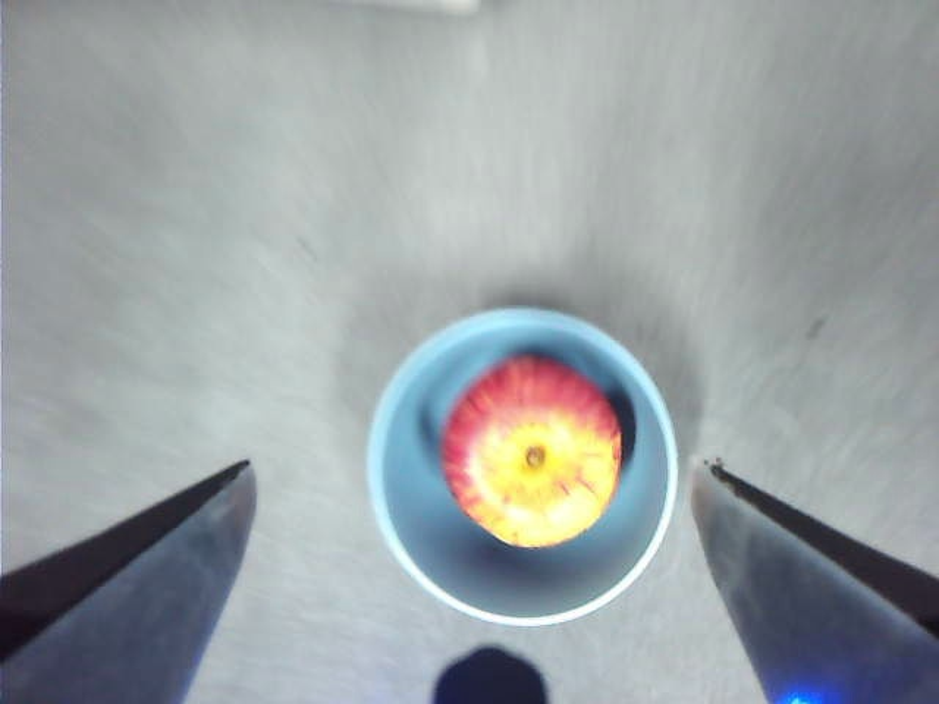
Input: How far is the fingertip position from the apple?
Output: around 141 mm
